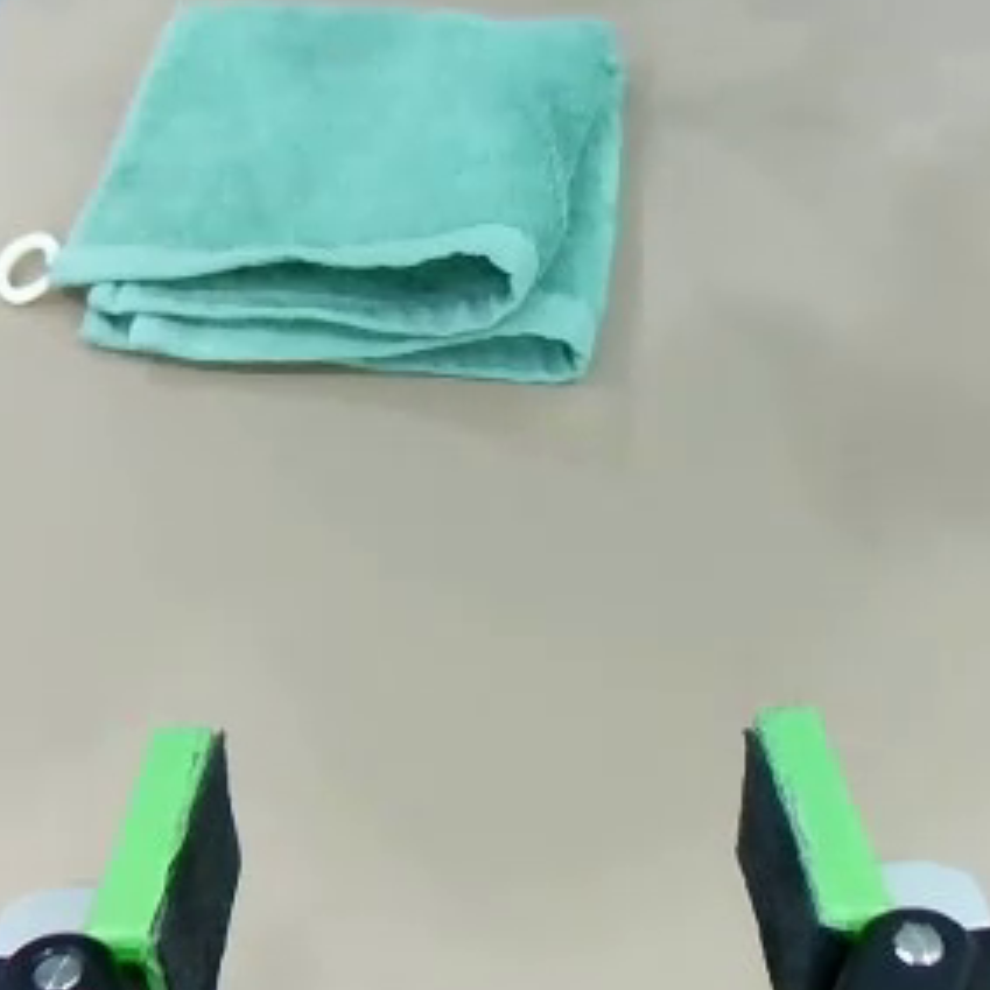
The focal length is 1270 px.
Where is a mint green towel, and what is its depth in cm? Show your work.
Position in the image: (344, 183)
Endpoints: (108, 174), (618, 204)
Span in pixels = √((618 − 108)² + (204 − 174)²) = 511 px
Actual span ≈ 19.1 cm
Depth = focal length × actual span ÷ span in pixels = 1270 × 19.1 ÷ 511 = 47.5 cm
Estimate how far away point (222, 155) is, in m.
0.476
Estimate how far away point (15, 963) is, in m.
0.093
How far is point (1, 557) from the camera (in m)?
0.383
